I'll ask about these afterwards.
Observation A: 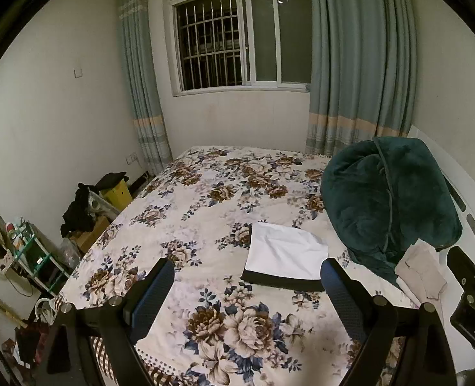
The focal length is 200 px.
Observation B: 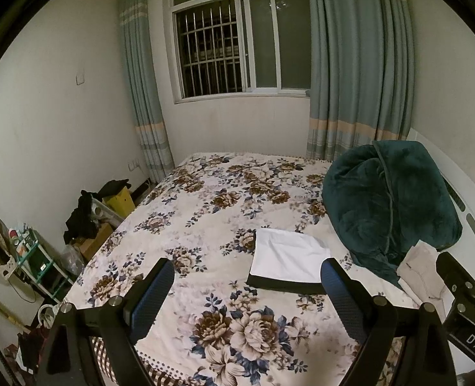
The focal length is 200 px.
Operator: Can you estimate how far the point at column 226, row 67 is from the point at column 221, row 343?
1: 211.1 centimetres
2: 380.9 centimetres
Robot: 1: 211.1 centimetres
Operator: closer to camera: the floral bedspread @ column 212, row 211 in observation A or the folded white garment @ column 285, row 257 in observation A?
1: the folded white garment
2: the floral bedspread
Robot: 1: the folded white garment
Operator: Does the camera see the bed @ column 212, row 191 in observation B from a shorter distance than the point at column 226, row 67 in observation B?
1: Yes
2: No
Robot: 1: Yes
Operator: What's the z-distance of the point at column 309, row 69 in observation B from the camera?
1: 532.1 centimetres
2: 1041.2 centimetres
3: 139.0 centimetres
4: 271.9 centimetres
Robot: 3: 139.0 centimetres
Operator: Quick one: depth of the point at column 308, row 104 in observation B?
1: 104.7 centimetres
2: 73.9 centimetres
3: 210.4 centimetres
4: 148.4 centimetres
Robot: 4: 148.4 centimetres
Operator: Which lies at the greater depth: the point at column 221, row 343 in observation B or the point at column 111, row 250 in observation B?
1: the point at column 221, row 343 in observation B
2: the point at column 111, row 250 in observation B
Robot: 2: the point at column 111, row 250 in observation B
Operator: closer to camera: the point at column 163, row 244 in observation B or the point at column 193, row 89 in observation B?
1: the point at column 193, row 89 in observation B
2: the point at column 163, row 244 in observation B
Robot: 2: the point at column 163, row 244 in observation B
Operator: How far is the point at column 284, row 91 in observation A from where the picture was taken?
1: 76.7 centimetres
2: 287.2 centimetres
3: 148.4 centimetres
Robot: 3: 148.4 centimetres
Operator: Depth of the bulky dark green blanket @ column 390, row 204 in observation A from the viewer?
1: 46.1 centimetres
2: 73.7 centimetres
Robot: 2: 73.7 centimetres
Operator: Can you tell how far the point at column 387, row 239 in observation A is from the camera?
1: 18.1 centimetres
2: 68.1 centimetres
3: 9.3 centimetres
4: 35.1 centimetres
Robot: 2: 68.1 centimetres
